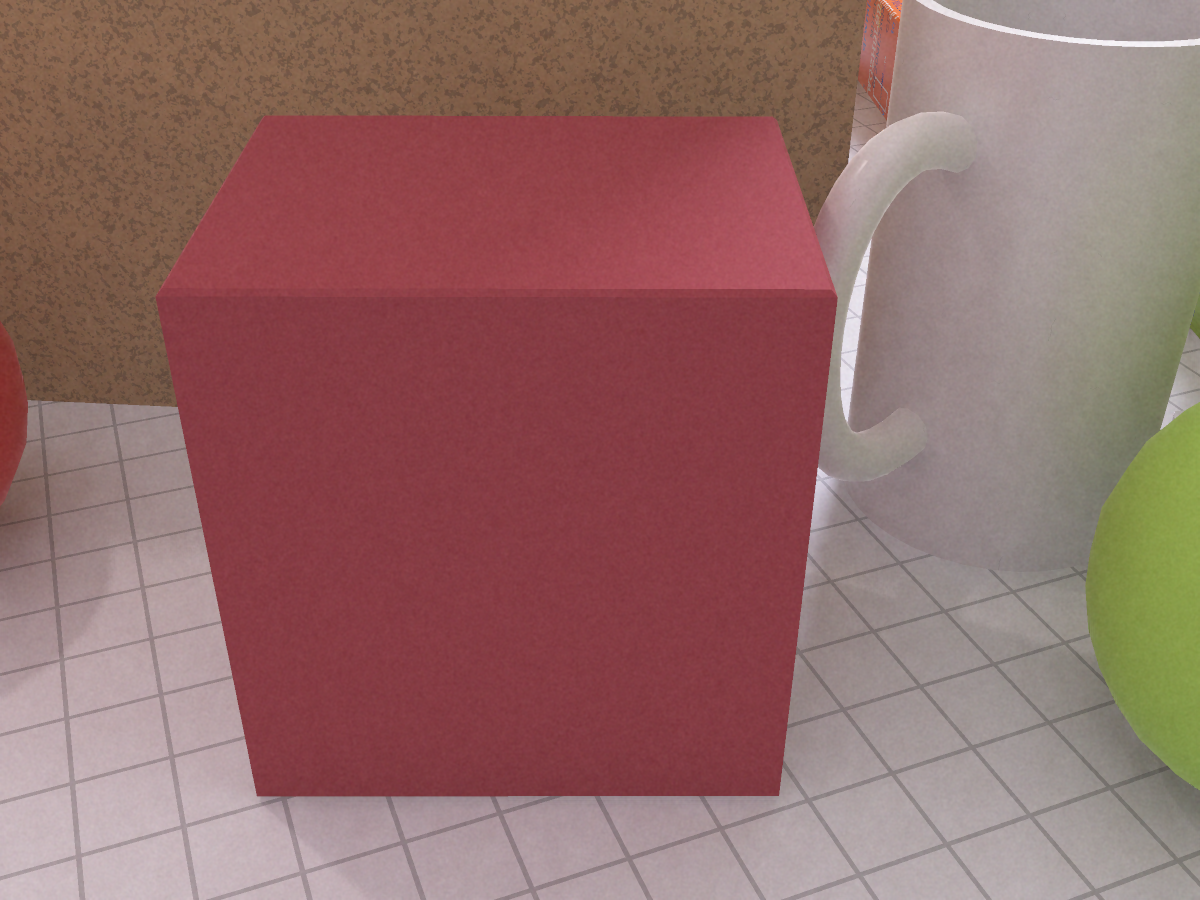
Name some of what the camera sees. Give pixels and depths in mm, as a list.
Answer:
- box (506, 449): 184 mm

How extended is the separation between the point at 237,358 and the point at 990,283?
0.459 ft

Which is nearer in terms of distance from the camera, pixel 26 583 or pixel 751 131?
pixel 751 131

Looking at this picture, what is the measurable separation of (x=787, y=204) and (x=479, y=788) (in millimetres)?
109

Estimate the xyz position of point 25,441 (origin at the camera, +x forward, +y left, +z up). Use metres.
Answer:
(0.274, 0.120, 0.002)

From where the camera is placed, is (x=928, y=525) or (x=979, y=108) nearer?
(x=979, y=108)

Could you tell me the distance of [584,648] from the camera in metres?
0.205

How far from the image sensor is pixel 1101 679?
249 mm

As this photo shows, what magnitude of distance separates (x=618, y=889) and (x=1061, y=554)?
12.4 centimetres

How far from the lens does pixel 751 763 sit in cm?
22.0

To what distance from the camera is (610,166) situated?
20.7 cm

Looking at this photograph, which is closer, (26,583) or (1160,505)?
(1160,505)

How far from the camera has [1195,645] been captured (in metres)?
0.193

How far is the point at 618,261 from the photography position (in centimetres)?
17.8

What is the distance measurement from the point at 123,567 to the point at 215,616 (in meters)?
0.028

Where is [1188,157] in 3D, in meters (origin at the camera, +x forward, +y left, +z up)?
(0.228, -0.102, 0.051)

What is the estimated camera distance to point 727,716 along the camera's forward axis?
0.213 metres

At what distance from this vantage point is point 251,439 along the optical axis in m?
0.183
